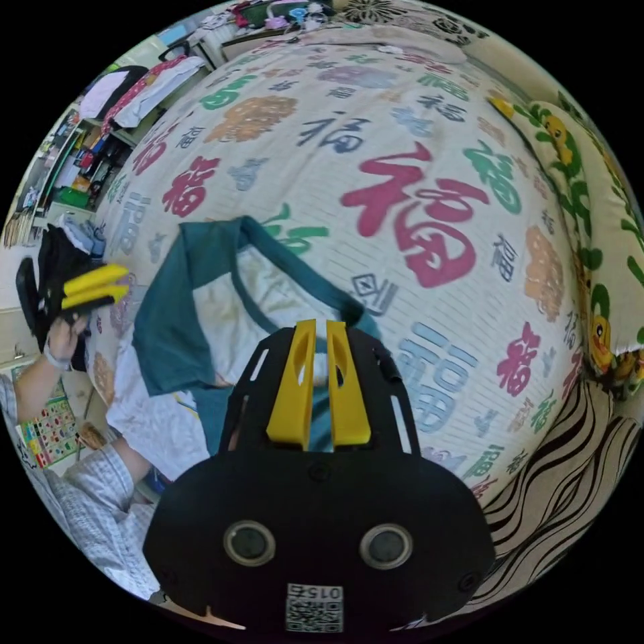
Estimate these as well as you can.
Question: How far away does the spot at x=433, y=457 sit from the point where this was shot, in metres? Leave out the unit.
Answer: 0.190

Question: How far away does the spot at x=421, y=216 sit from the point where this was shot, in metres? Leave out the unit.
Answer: 0.158

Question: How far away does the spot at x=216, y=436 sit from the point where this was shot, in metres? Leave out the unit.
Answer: 0.212

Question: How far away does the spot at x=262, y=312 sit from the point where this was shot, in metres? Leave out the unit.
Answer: 0.185

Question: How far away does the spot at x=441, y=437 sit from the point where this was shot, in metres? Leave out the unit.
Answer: 0.185

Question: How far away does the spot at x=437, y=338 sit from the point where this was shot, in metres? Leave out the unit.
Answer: 0.172

